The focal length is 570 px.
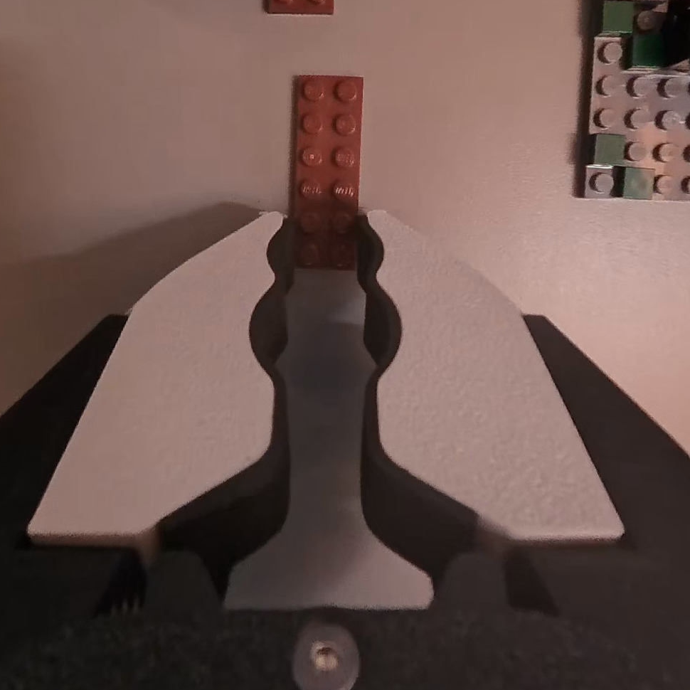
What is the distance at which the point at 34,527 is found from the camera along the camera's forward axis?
67mm

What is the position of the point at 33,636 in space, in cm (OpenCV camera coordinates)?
(-3.0, 2.7, 5.9)

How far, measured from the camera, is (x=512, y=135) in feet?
0.47

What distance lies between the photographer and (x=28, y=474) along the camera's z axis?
7.1cm

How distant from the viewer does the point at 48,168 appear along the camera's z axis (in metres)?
0.14

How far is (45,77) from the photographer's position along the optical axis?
130mm

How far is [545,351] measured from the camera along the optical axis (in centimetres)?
9.0

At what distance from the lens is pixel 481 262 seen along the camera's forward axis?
150 mm

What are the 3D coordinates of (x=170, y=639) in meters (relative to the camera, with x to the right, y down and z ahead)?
(-0.016, 0.025, 0.055)

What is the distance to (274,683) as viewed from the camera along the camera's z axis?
0.174ft

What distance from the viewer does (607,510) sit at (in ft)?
0.23

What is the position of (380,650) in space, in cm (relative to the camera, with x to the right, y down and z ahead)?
(0.3, 2.6, 5.5)
